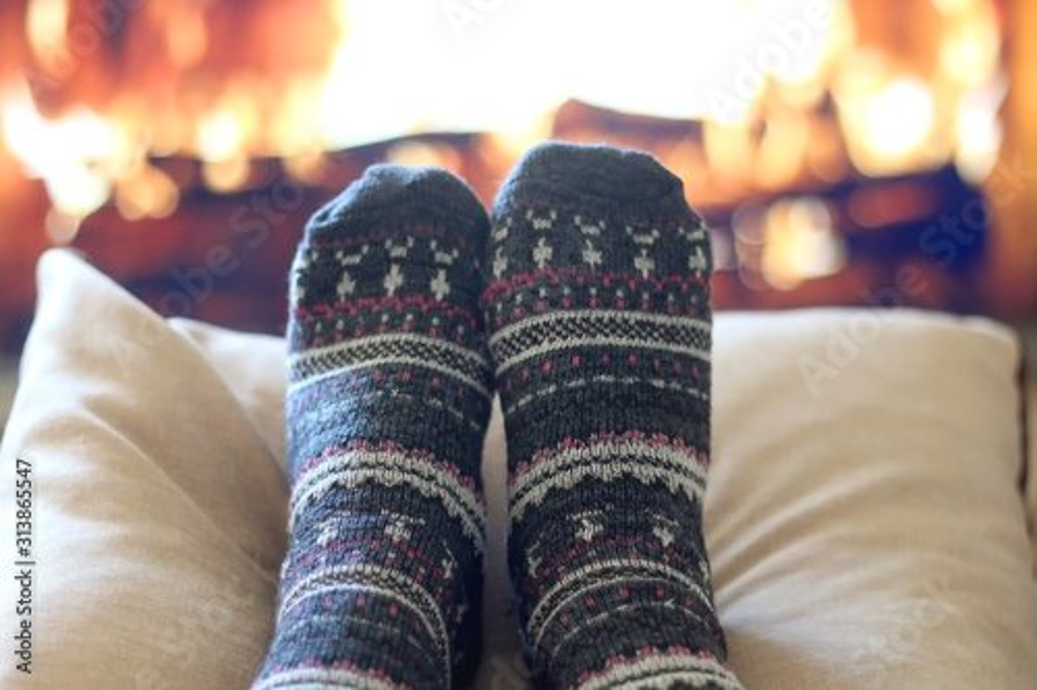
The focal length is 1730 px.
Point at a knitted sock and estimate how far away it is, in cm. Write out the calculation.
Location: (604, 417)
Endpoints: (587, 148), (625, 686)
Apparent span = √((625 - 587)² + (686 - 148)²) = 539 px
Actual span ≈ 25.0 cm
Depth = focal length · actual span / apparent span = 1730 · 25.0 / 539 = 80.2 cm
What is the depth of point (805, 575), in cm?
77.8
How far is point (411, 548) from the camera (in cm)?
72.7
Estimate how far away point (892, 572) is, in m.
0.774
